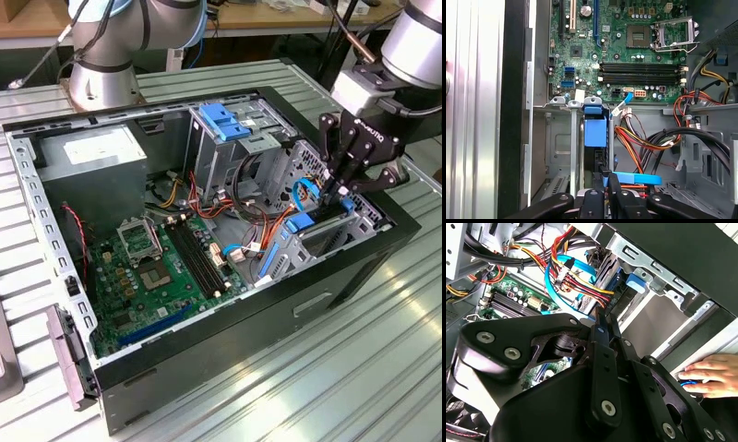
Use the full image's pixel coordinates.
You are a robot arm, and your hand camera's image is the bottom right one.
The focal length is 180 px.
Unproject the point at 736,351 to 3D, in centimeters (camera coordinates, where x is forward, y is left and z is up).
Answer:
(37.9, -30.7, -4.2)

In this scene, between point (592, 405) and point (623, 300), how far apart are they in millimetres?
121

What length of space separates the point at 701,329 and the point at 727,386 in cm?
28.3

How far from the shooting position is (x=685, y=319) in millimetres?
172

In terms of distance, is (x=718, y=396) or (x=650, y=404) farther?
(x=718, y=396)

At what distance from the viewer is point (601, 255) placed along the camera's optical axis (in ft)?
0.845

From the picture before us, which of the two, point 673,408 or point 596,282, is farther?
point 596,282

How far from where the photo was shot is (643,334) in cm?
26.4

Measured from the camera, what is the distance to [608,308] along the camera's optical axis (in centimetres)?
16.6

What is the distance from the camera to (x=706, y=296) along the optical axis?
0.475ft

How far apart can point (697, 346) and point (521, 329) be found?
6.12 inches

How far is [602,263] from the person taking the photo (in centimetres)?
24.6

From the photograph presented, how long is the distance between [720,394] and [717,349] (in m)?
0.093

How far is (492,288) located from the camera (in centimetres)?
31.3

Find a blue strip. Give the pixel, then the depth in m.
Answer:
(636,283), 0.149 m

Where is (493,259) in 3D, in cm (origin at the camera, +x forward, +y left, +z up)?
(22.0, 11.9, 8.9)

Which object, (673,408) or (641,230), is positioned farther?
(641,230)

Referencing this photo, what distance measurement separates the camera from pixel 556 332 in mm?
98
